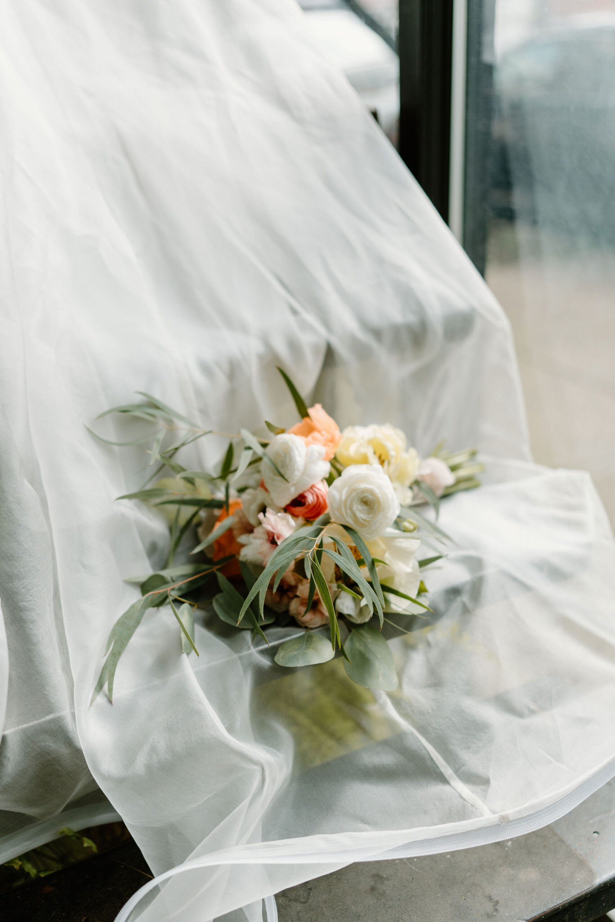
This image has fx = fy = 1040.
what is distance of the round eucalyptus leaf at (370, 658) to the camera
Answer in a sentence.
It's 91.8 cm away.
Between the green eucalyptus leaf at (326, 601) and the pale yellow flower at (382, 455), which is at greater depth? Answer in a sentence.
The pale yellow flower is further.
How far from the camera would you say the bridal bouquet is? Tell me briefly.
Around 90.3 cm.
